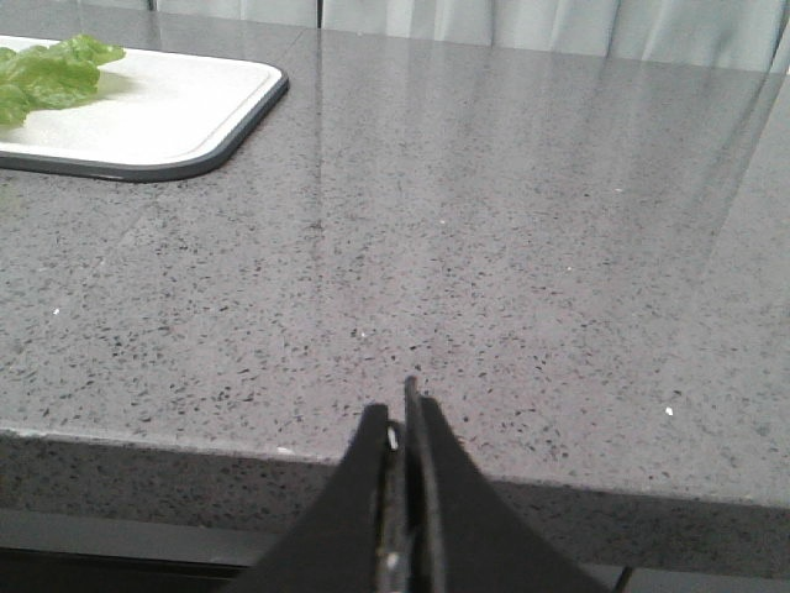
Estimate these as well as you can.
### Would cropping away the right half of this picture keep the lettuce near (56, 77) in view?
Yes.

### Splitting the image down the middle and listing items per half, on which half's list, right or left, does the lettuce not appear?
Right.

